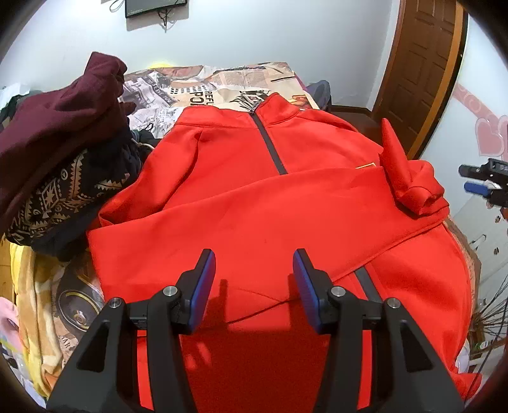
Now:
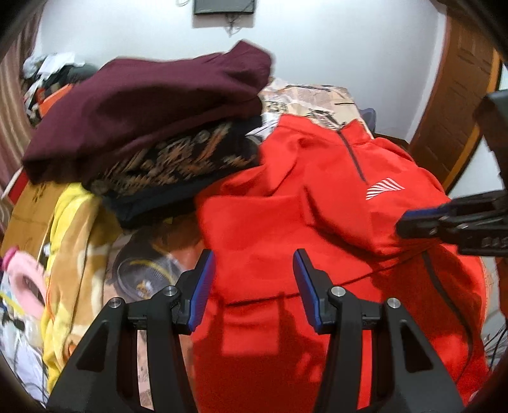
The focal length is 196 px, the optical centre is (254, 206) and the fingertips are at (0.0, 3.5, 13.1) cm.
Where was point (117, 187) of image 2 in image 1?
[29, 234]
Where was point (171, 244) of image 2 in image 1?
[90, 274]
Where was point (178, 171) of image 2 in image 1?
[65, 207]
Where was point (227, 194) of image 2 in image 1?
[108, 223]
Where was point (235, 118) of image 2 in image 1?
[90, 144]
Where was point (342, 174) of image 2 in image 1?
[250, 165]
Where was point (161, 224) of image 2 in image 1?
[84, 252]
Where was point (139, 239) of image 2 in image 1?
[70, 271]
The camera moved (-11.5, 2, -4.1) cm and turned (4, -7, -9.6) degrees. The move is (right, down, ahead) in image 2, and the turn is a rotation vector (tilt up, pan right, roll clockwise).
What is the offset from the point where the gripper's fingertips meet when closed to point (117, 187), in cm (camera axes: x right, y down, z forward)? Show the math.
Match in image 1: (29, 234)
Lens distortion: too large to triangulate
Depth: about 19.3 cm
Right of the camera: about -16.3 cm
Down from the camera: about -2.2 cm
Offset = (right, down, depth) - fingertips = (-16.3, -2.2, 19.3) - (0.0, 3.5, 13.1) = (-16.3, -5.7, 6.2) cm
Would the fingertips close on that exact spot? no
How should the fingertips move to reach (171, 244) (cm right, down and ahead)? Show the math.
Match in image 1: (90, 274)
Lens distortion: too large to triangulate
Depth: about 28.4 cm
Right of the camera: about -12.9 cm
Down from the camera: about 5.9 cm
Offset = (right, down, depth) - fingertips = (-12.9, 5.9, 28.4) - (0.0, 3.5, 13.1) = (-12.9, 2.4, 15.3) cm
Would the fingertips close on that exact spot? no
